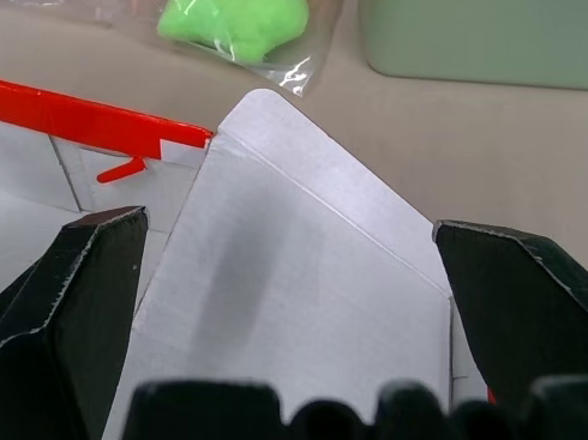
What is the distance between the camera and the point at (37, 278)?
a) 62mm b) 126mm
-> a
Find the depth of the point at (269, 211).
a) 88mm b) 23mm c) 45mm d) 171mm
-> d
How far is the point at (321, 221) located from the lid at (289, 277)?
a) 285mm b) 29mm c) 62mm d) 132mm
-> b
What's the distance to the lid at (289, 277) from the camera position?
a) 169mm b) 27mm c) 50mm d) 92mm
-> a
